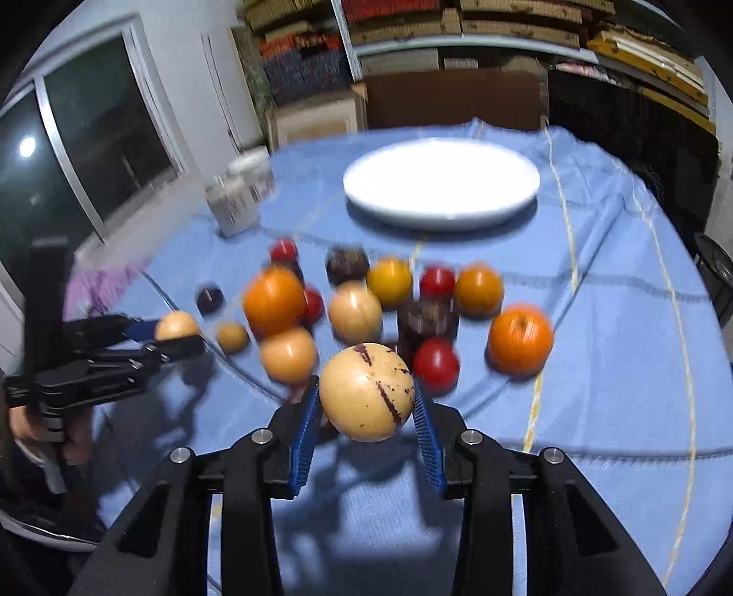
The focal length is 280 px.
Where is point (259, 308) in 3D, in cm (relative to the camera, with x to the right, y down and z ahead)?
(-7.4, -0.3, 18.1)

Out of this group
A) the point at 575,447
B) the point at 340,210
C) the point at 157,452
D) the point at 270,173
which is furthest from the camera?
the point at 270,173

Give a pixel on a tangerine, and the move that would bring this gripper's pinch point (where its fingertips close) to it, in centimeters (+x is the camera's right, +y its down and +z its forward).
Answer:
(520, 342), offset (9.0, -1.9, 2.2)

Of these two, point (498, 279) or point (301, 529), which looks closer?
point (301, 529)

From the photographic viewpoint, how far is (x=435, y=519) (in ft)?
0.406

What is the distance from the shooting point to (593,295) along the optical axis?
0.190 meters

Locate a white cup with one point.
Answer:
[251, 177]

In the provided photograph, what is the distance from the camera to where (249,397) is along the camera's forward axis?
0.665 feet

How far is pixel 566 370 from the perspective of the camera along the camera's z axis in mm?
160

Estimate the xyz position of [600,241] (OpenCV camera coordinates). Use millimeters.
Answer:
(242, -74, 213)

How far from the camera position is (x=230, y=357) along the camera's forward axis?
0.768 ft

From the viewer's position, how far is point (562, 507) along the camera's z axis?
43 millimetres

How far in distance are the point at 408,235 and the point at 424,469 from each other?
0.753 feet

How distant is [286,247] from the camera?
288mm

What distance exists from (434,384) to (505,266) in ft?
0.468

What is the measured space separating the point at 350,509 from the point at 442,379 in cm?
9.7

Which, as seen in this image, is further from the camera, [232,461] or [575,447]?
[575,447]

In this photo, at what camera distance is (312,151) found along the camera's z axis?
60.5 centimetres

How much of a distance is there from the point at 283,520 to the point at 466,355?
167 millimetres
